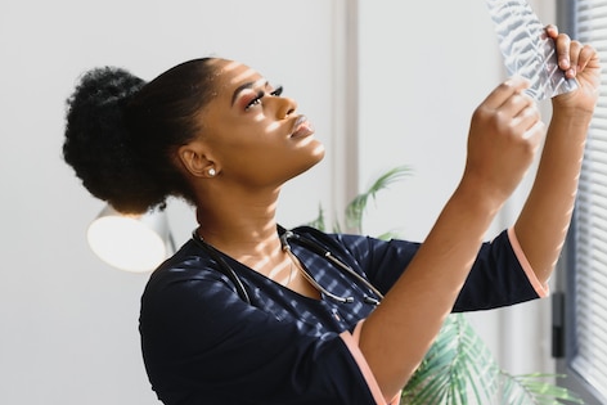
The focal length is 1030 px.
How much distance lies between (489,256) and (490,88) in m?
1.46

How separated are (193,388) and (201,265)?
0.14 meters

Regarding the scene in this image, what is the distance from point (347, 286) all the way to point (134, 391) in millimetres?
1642

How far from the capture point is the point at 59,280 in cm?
273

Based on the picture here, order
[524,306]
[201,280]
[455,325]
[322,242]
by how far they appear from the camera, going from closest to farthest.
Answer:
[201,280] < [322,242] < [455,325] < [524,306]

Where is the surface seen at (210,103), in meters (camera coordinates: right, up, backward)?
(-0.11, 0.11, -1.18)

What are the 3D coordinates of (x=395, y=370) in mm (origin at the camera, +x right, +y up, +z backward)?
(84, -153, -932)

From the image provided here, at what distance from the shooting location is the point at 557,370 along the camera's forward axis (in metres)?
2.53

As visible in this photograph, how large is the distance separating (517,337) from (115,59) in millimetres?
1269

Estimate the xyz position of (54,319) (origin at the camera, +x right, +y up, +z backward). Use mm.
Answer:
(-658, -310, -2742)

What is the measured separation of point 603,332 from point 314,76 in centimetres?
102

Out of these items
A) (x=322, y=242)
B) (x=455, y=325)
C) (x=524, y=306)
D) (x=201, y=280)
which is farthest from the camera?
(x=524, y=306)

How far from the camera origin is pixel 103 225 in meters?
1.85

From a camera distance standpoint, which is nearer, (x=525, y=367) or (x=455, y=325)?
(x=455, y=325)

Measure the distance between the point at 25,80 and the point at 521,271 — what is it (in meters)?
1.80

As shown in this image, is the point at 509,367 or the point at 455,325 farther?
the point at 509,367

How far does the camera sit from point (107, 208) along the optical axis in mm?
1869

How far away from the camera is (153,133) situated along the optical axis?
48.4 inches

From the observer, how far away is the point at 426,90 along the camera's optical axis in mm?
2648

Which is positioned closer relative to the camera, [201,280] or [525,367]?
[201,280]

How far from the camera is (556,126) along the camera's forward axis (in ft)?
3.90

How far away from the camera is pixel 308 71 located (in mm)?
2744

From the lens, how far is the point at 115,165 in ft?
4.28
